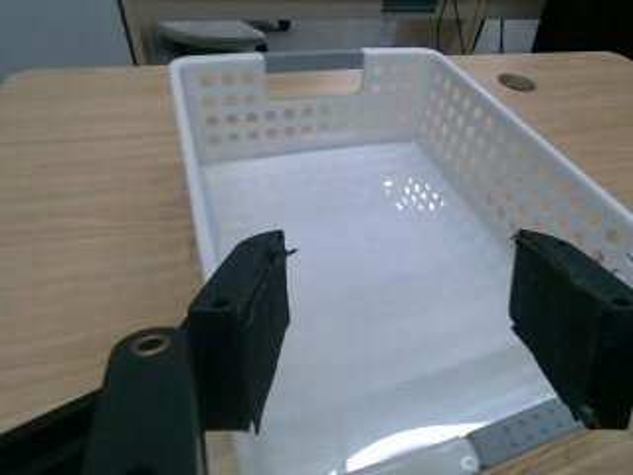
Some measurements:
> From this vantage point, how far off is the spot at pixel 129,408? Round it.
2 inches
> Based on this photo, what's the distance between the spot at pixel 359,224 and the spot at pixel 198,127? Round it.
5 inches
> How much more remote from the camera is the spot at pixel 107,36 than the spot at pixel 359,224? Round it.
37 inches
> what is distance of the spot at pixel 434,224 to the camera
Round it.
12 inches
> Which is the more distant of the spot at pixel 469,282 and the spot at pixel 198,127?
the spot at pixel 198,127
